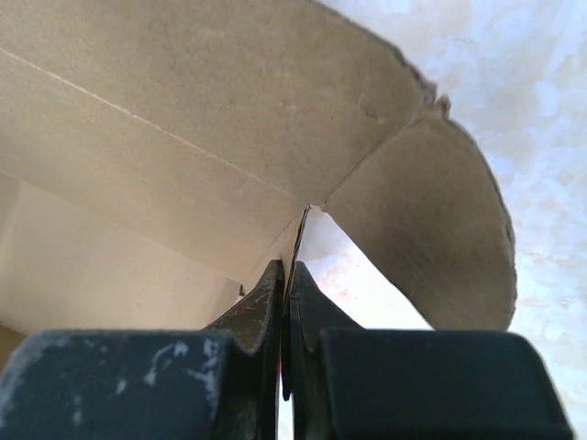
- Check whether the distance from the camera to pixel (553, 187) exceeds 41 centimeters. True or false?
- false
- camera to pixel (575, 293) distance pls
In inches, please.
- 11.3 inches
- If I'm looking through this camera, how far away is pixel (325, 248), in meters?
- 0.315 meters
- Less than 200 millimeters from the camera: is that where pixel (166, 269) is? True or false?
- false
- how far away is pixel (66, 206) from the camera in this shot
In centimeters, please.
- 32.7 centimeters
